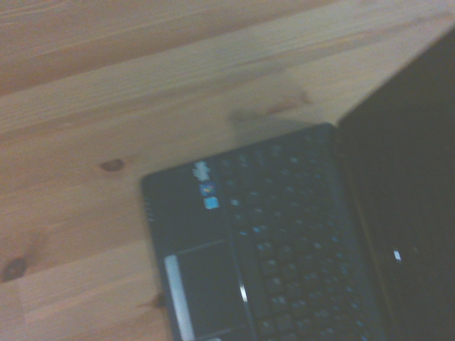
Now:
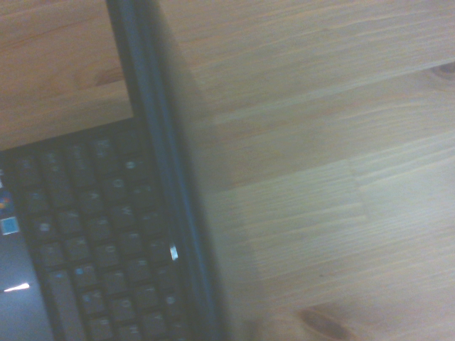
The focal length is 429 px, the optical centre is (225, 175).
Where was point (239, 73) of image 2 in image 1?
[331, 101]
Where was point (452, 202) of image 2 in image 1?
out of view
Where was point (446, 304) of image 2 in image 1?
out of view
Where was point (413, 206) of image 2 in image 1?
out of view
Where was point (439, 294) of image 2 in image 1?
out of view
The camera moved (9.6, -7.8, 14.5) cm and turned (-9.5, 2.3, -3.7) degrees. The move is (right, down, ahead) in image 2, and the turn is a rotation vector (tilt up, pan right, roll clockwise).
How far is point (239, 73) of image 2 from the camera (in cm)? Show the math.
Match in image 1: (331, 101)
Lens distortion: small
With the camera's turn undone = (331, 101) rotated by (9.5, -2.3, 3.7) degrees = (324, 33)
Disparity in x = 324 - 239 = 85 px
Pixels from centre = 324 - 225 = 99 px
Depth = (focal length * move right - pixels from centre * move ahead) / disparity = (429 * 9.6 - 99 * 14.5) / 85 = (4118.4 - 1435.5) / 85 = 2682.9 / 85 = 31.6 cm
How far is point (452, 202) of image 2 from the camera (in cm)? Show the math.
Match in image 1: out of view, so can't triangulate
Depth by eye ≈ 32.6 cm
